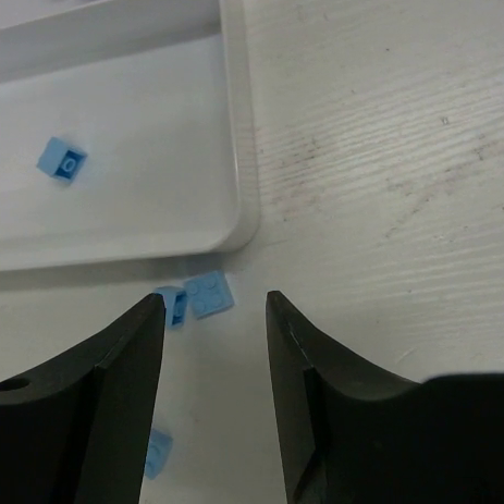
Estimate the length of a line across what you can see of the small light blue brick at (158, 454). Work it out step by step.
Physical size ≈ 2.1 cm
Opposite edges: (154, 478), (162, 434)
Size in the image = √((162 - 154)² + (478 - 434)²) = 45 px
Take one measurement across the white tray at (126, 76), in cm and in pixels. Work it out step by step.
Physical size ≈ 10.7 cm
Opposite edges: (50, 17), (71, 262)
Size in the image = √((71 - 50)² + (262 - 17)²) = 246 px
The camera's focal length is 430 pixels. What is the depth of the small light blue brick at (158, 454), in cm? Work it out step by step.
Distance = focal length · physical size / size in the image = 430 · 2.1 / 45 = 20.1 cm
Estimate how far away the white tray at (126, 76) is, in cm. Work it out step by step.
Distance = focal length · physical size / size in the image = 430 · 10.7 / 246 = 18.7 cm
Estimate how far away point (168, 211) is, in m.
0.193
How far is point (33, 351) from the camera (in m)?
0.213
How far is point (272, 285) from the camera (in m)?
0.182
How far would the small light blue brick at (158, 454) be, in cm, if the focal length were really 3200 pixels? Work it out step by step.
Distance = focal length · physical size / size in the image = 3200 · 2.1 / 45 = 149.3 cm
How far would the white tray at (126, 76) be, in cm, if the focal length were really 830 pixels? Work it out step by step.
Distance = focal length · physical size / size in the image = 830 · 10.7 / 246 = 36.1 cm
